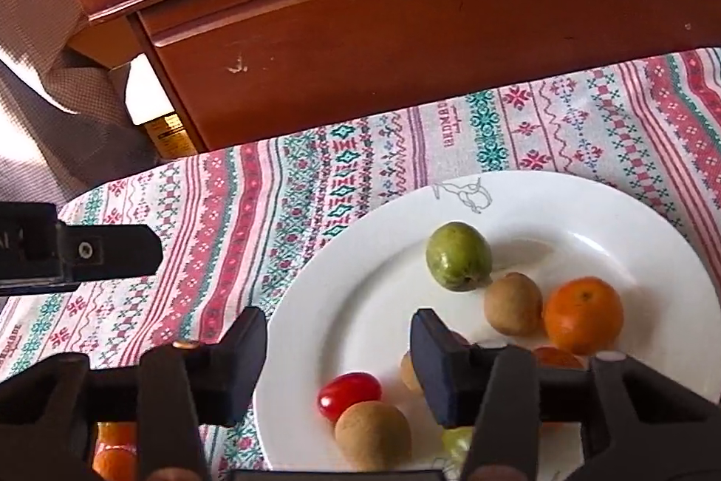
Input: Scanning the photo from the right edge inward, does the orange @ (582, 312) show up later than the green fruit @ (459, 253)?
Options: yes | no
Output: no
Input: Numbering them 1 and 2 from the left in this photo, which gets number 1, the brown fruit @ (372, 432) or the orange @ (582, 312)?
Options: the brown fruit | the orange
Output: the brown fruit
